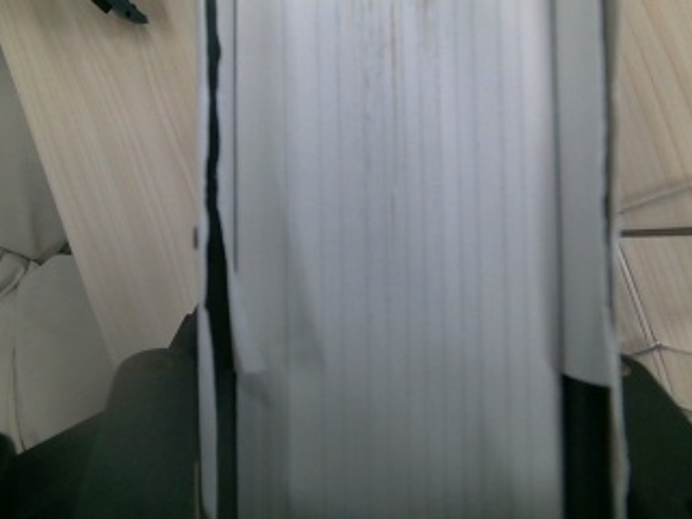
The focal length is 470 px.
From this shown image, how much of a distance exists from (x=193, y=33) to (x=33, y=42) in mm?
102

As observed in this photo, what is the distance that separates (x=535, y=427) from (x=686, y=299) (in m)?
0.274

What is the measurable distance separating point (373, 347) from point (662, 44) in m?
0.313

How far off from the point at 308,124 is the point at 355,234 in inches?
0.69

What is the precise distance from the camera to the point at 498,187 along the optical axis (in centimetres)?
6.9

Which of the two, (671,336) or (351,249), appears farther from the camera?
(671,336)

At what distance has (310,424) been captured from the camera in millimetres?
69

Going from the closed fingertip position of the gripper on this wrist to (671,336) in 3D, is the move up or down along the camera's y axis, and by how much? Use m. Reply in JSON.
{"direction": "down", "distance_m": 0.038}

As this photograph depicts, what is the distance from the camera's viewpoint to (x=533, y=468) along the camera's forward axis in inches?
2.74

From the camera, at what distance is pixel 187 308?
0.278 metres

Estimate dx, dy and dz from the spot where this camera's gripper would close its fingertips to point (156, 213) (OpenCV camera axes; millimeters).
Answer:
(-115, -35, 166)

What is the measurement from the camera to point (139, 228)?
278mm

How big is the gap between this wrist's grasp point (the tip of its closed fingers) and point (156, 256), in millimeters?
202

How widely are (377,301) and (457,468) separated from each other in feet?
0.088

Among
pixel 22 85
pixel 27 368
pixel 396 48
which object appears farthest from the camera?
pixel 27 368

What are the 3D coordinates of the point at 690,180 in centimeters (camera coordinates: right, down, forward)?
(19.8, -4.6, 28.6)

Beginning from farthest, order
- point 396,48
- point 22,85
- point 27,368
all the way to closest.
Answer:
point 27,368, point 22,85, point 396,48

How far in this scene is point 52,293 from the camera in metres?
0.364

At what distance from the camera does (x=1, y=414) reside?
32.7 centimetres

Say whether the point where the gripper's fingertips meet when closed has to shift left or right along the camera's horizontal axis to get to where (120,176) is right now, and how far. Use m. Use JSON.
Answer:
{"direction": "left", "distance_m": 0.139}

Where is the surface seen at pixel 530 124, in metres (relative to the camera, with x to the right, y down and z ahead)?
(0.026, -0.019, 0.069)

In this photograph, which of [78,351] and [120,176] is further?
[78,351]

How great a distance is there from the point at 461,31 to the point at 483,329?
4.3 cm

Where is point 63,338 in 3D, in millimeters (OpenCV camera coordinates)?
(-217, 61, 343)

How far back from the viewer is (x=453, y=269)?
6.9 cm

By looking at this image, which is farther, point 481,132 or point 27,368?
point 27,368

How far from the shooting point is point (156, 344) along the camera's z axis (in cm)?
27.7
